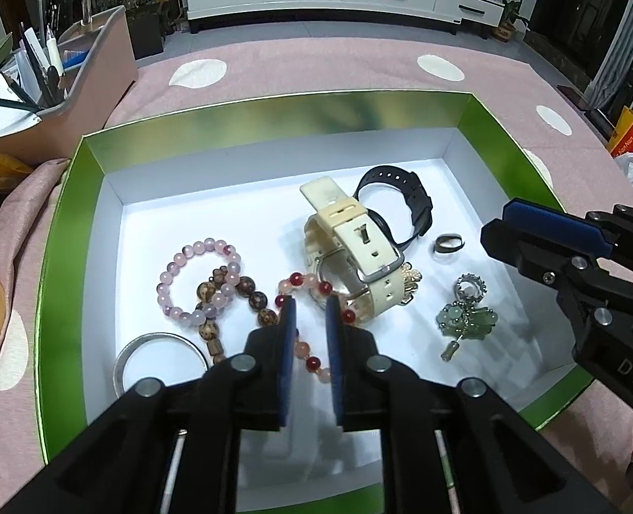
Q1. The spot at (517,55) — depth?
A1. Its depth is about 62.0 inches.

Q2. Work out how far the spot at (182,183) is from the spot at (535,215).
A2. They're about 8.6 inches apart.

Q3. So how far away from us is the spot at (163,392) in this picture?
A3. 2.6 inches or so.

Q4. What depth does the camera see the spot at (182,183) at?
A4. Around 7.9 inches.

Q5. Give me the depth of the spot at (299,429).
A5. Its depth is about 5.8 inches.

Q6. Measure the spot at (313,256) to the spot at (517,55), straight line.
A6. I get 99.9 inches.

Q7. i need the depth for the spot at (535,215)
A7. The depth is 4.7 inches.

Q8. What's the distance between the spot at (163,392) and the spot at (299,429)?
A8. They're about 4.1 inches apart.

